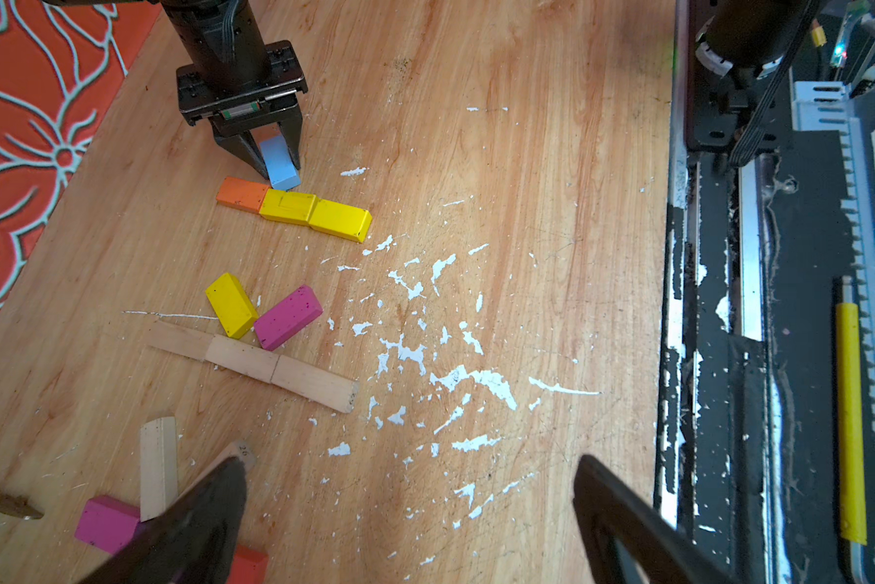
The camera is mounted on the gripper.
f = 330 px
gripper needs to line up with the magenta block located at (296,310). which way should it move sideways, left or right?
left
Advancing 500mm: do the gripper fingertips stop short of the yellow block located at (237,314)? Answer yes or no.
no
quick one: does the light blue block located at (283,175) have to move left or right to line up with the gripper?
right
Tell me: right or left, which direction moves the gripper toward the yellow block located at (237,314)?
left
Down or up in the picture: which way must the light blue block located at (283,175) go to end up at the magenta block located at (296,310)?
down
